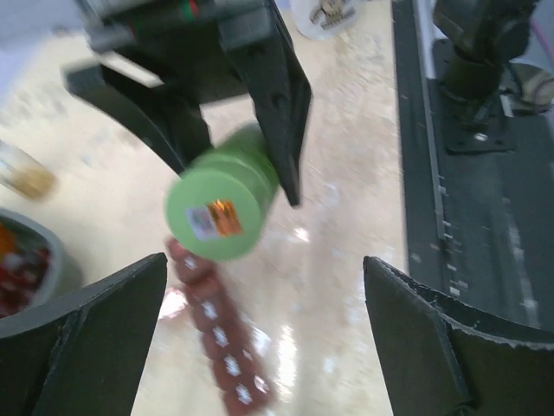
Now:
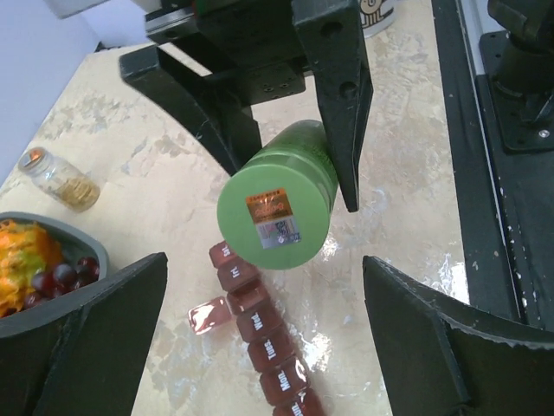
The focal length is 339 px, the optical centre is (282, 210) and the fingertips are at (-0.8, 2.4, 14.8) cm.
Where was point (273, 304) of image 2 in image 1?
[227, 294]
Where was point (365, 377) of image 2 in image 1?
[310, 362]
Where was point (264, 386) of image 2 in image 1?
[215, 371]
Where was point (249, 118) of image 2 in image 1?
[197, 118]
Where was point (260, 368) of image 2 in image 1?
[212, 355]
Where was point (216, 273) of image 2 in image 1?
[174, 265]
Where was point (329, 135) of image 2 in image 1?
[267, 141]
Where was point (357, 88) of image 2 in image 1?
[288, 101]
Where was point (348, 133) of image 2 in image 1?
[284, 139]
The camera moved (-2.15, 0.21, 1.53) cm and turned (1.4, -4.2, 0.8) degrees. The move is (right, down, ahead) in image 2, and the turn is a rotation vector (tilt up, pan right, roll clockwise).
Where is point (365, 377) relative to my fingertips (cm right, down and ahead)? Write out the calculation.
Match in image 1: (310, 362)
Lens distortion: small
Corrected for the turn = (310, 362) rotated by (-1.4, 4.2, -0.8) degrees = (338, 373)
Parallax in x = 338 − 365 = -27 px
Pixels from centre = 338 − 282 = 56 px
Depth = (focal length × move right − pixels from centre × move ahead) / parallax = (339 × (-2.15) − 56 × 1.53) / (-27) = (-728.85 − 85.68) / (-27) = -814.53 / (-27) = 30.2 cm
Right of the camera ≈ 7.5 cm
Down from the camera ≈ 15.0 cm
From the fingertips = (right, down, depth) − fingertips = (7.5, 15.0, 30.2) − (-0.8, 2.4, 14.8) = (8.3, 12.6, 15.4) cm
If I closed now, would that point be between the fingertips? no
